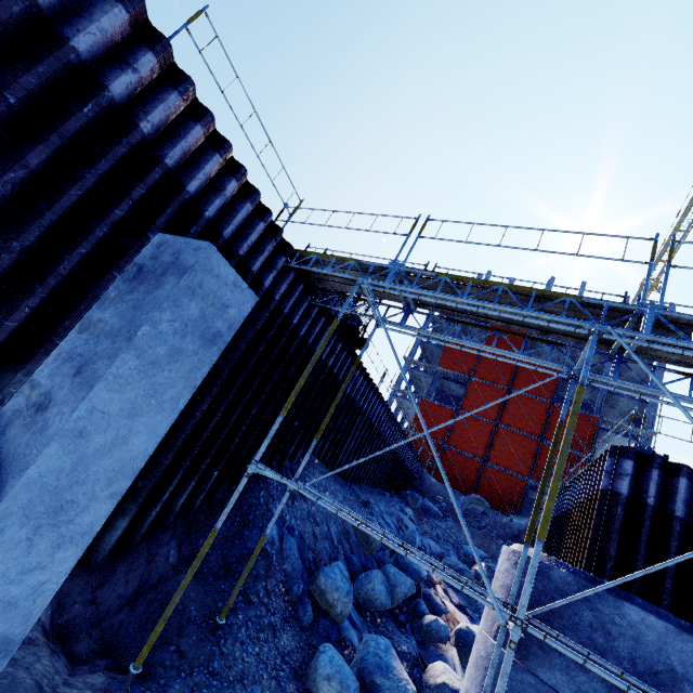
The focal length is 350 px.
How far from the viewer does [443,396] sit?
144 feet

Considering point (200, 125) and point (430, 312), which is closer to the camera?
point (200, 125)

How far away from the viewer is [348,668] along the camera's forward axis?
6078 millimetres

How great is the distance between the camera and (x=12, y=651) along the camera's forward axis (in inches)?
75.4

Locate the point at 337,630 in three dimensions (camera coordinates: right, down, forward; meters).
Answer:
(-0.21, 6.35, 7.74)

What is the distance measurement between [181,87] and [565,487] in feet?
56.8

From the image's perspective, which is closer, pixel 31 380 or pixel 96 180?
pixel 31 380

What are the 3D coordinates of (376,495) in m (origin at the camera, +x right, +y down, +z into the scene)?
(1.50, 7.49, 17.44)

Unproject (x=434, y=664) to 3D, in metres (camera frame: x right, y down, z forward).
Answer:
(2.22, 8.00, 8.73)

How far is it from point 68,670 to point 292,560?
14.8ft

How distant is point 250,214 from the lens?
7.13m

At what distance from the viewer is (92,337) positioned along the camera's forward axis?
2152mm

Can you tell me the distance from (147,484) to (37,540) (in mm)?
5455

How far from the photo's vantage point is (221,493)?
27.7 ft

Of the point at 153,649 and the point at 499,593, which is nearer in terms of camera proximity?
the point at 153,649

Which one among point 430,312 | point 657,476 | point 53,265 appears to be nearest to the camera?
point 53,265

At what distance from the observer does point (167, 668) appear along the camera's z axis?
17.0 feet

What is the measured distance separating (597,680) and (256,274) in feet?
28.6

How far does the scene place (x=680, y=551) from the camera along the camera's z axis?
301 inches

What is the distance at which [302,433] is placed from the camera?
1103cm

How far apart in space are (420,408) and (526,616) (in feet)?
111

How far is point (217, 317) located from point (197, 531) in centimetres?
716

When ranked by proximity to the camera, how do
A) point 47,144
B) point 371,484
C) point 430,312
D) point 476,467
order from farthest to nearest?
point 430,312
point 476,467
point 371,484
point 47,144
